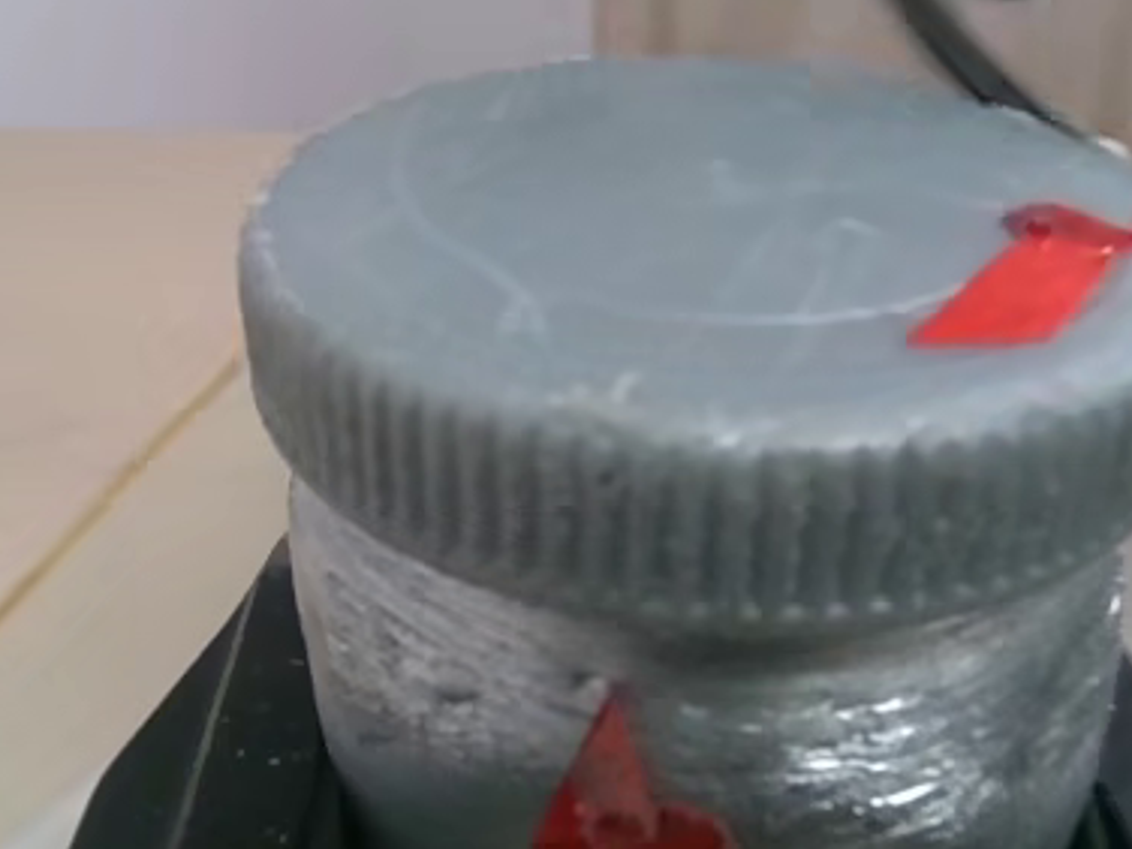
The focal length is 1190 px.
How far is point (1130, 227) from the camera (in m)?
0.060
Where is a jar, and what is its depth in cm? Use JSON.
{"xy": [853, 645], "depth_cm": 5.2}
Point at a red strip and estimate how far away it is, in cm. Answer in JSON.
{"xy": [1052, 269], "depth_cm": 5.7}
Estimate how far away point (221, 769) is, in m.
0.064
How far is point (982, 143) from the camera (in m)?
0.067
